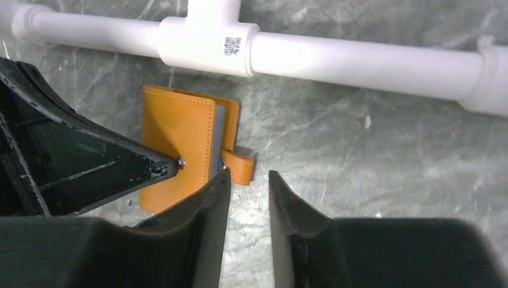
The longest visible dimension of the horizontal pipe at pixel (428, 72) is 0.119 metres.
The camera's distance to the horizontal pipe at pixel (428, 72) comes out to 0.133 metres.
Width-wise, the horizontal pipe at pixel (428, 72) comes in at 0.025 metres.
